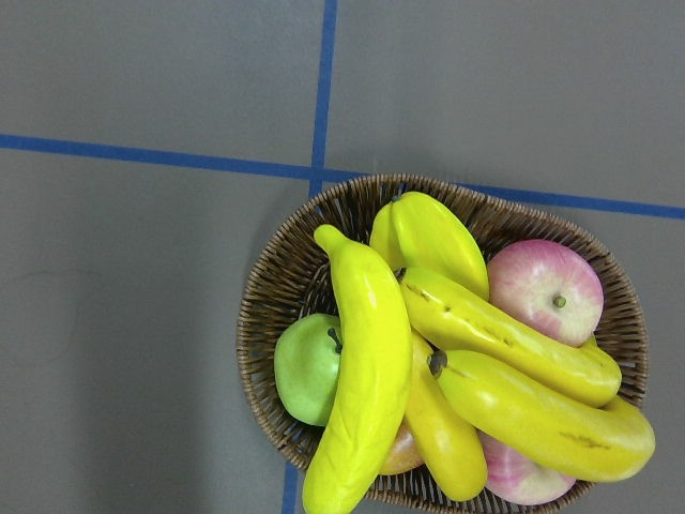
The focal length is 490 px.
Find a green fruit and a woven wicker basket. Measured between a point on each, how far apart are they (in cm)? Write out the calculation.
Green fruit: at (307, 348), depth: about 31.4 cm
Woven wicker basket: at (289, 281), depth: about 36.9 cm
Difference across the image: about 4.4 cm
Depth difference = 36.9 - 31.4 = 5.5 cm
Total distance = sqrt(difference across the image^2 + depth difference^2) = sqrt(4.4^2 + 5.5^2) = 7.0 cm
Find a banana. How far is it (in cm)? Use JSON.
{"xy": [589, 443], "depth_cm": 28.0}
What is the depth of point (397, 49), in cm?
40.1
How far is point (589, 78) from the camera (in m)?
0.421
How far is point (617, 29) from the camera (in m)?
0.425
